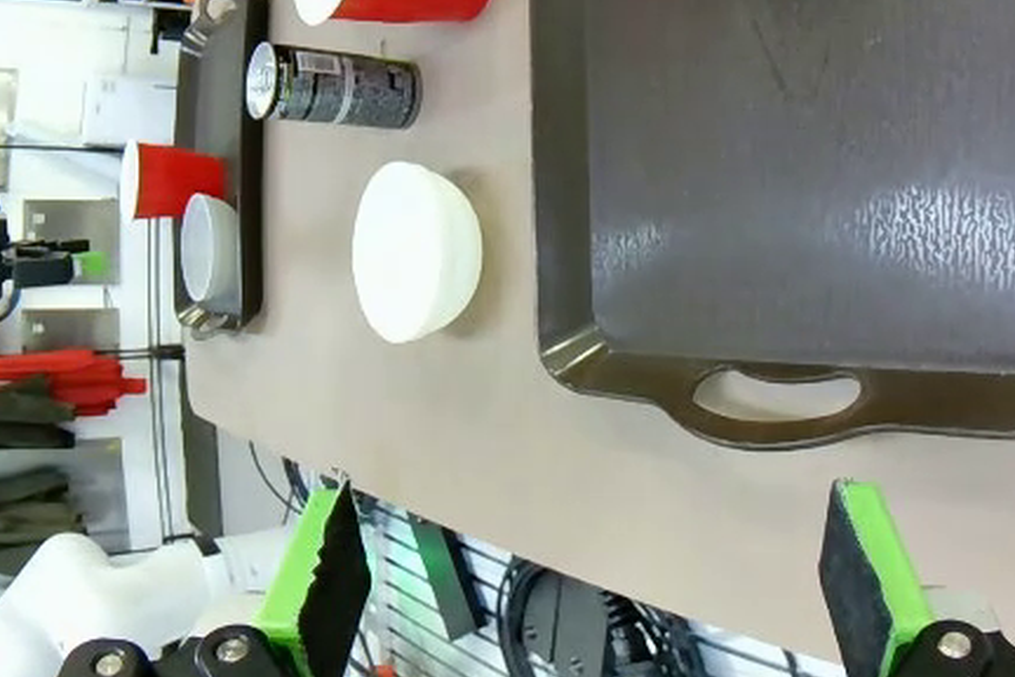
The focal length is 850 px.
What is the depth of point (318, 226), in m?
0.736
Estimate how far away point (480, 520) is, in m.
0.546
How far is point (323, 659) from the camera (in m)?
0.107
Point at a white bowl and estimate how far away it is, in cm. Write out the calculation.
Location: (417, 238)
Edges: (417, 165), (417, 339)
Apparent size = 339 - 165 = 174 px
True size ≈ 10.5 cm
Depth = focal length × true size / apparent size = 850 × 10.5 / 174 = 51.3 cm
